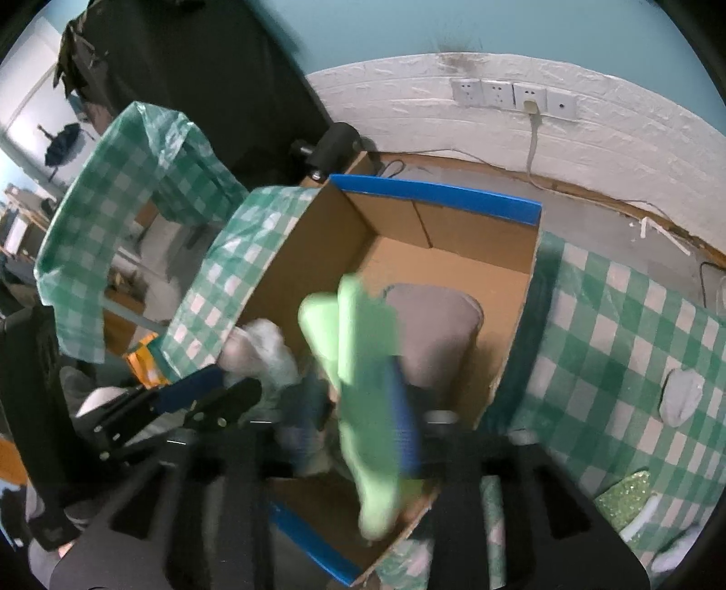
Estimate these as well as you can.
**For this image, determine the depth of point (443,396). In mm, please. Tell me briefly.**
The depth of point (443,396) is 221 millimeters.

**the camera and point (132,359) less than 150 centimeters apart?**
yes

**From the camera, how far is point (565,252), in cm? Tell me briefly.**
Relative to the camera, point (565,252) sits at a depth of 23.1 centimeters.

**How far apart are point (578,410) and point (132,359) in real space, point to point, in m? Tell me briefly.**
As the crow flies, point (578,410) to point (132,359) is 1.088 meters.

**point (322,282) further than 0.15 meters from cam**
yes

